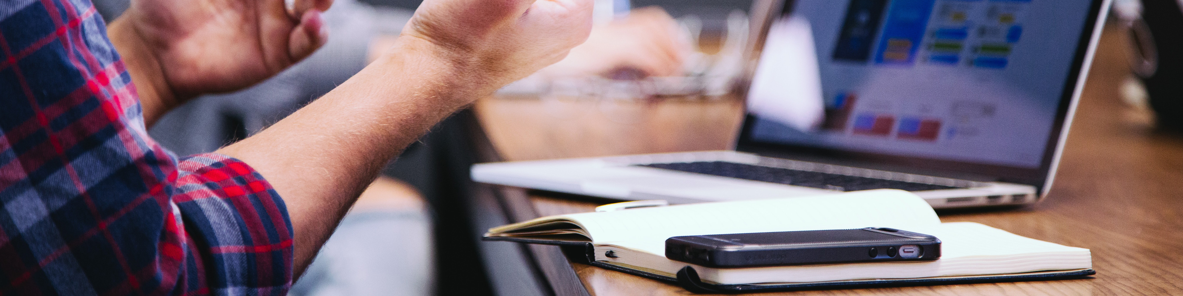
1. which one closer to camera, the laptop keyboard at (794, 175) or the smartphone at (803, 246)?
The smartphone.
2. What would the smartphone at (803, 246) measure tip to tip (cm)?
That's around 10.1 cm.
